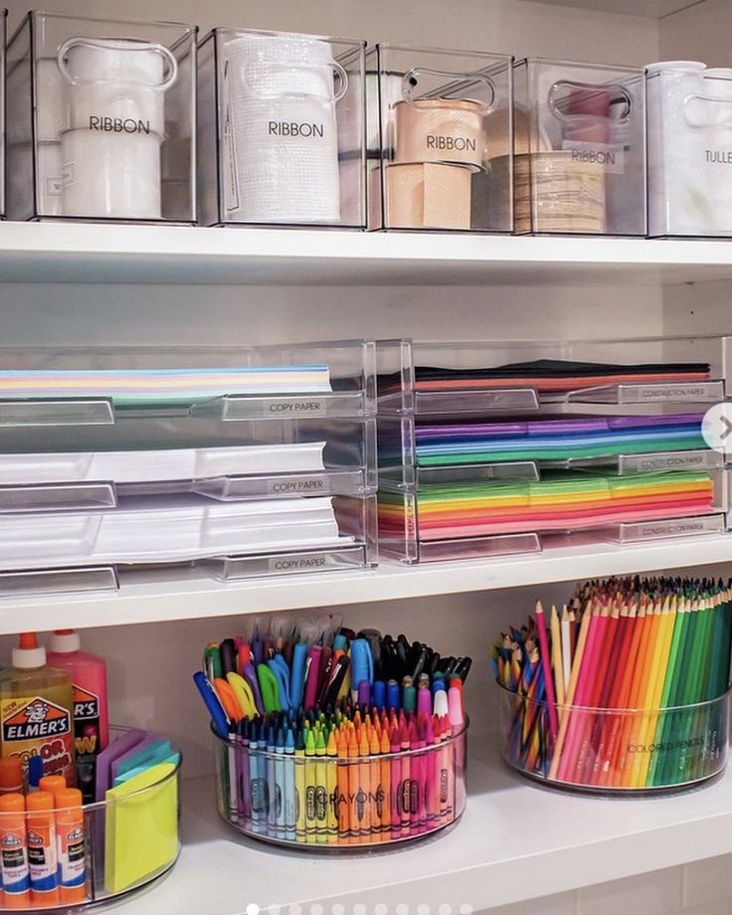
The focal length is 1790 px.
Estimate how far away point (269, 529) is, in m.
1.442
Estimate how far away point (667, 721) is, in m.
1.582
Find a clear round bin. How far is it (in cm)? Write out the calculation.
Position in the image: (340, 794)
Opposite edges: (217, 798), (463, 792)
Apparent size = √((463 − 217)² + (798 − 792)²) = 246 px
Physical size ≈ 20.4 cm
Depth = focal length × physical size / apparent size = 1790 × 20.4 / 246 = 148.4 cm
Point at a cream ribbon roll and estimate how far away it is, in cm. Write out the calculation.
Position in the image: (441, 131)
Opposite edges: (394, 127), (485, 135)
Apparent size = √((485 − 394)² + (135 − 127)²) = 91 px
Physical size ≈ 7.4 cm
Depth = focal length × physical size / apparent size = 1790 × 7.4 / 91 = 145.6 cm
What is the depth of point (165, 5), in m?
1.606
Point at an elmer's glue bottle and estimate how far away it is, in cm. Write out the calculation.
Position in the image: (84, 703)
Opposite edges: (72, 630), (93, 799)
Apparent size = √((93 − 72)² + (799 − 630)²) = 170 px
Physical size ≈ 14.4 cm
Depth = focal length × physical size / apparent size = 1790 × 14.4 / 170 = 151.6 cm
